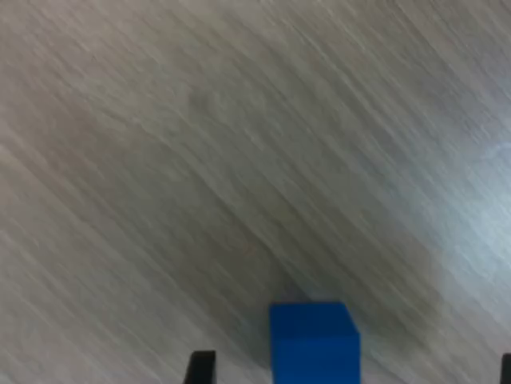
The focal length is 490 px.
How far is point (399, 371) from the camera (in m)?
0.174
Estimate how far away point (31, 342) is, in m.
0.169
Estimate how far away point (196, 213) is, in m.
0.162
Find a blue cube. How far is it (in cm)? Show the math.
Pixel: (314, 335)
Edge pixels: (271, 343), (359, 343)
Apparent size = 359 − 271 = 88 px
Physical size ≈ 2.6 cm
Depth = focal length × physical size ÷ apparent size = 490 × 2.6 ÷ 88 = 14.5 cm
